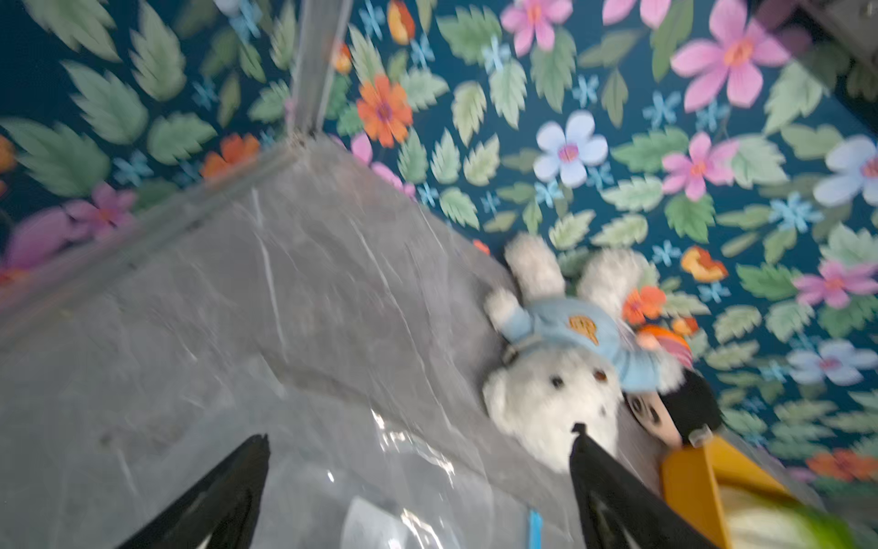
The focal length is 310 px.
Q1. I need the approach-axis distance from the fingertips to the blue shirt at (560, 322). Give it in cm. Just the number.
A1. 24.6

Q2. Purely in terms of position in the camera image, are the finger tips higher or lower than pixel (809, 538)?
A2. higher

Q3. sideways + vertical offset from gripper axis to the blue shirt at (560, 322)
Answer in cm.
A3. right 16.6 / down 12.7

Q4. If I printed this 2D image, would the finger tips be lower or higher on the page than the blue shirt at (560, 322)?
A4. lower

